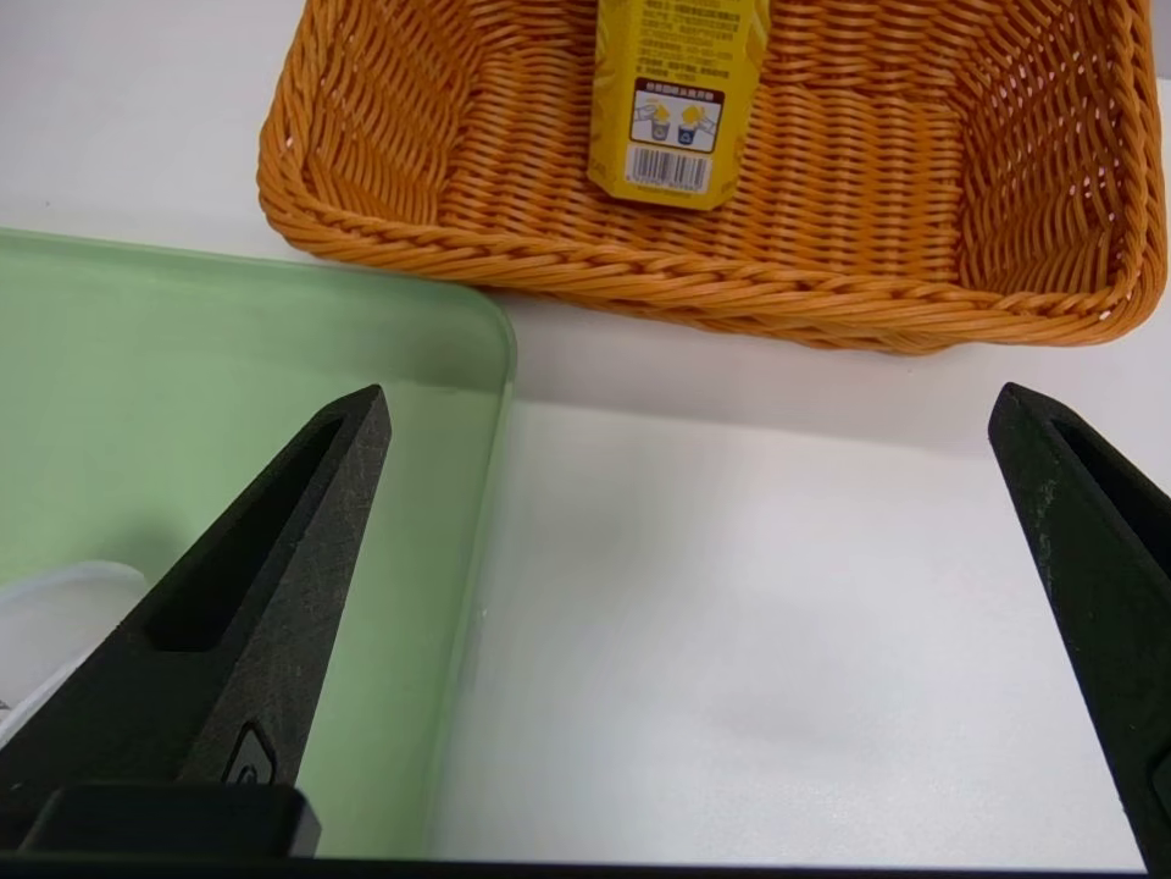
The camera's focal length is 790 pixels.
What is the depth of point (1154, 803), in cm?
7.8
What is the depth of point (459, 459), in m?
0.317
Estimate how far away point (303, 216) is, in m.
0.258
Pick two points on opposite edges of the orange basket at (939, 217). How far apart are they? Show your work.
Physical span ≈ 29.5 cm
Edges: (259, 177), (1161, 177)
Span in pixels = 1161 - 259 = 902 px
